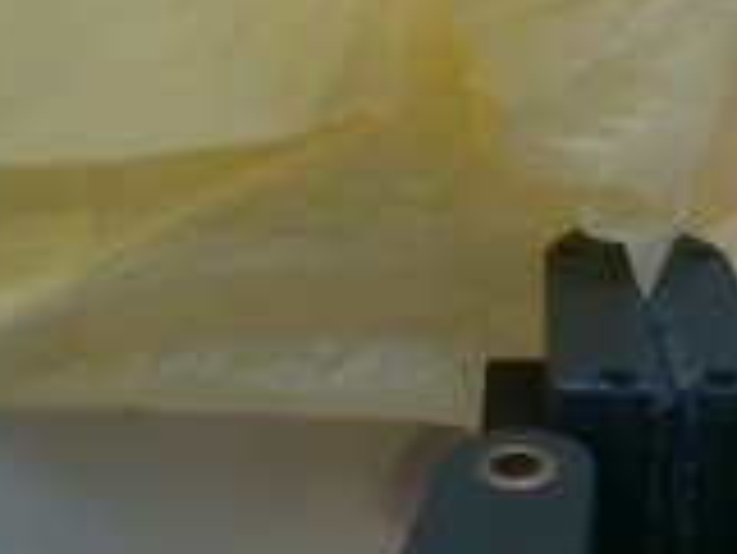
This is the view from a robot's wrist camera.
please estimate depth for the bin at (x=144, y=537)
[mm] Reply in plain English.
It's roughly 177 millimeters from the lens.
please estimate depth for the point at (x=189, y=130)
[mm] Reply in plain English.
It's roughly 131 millimeters from the lens.
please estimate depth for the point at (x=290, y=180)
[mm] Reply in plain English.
It's roughly 121 millimeters from the lens.
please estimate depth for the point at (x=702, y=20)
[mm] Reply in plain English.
It's roughly 105 millimeters from the lens.
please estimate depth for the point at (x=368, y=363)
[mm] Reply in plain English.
It's roughly 137 millimeters from the lens.
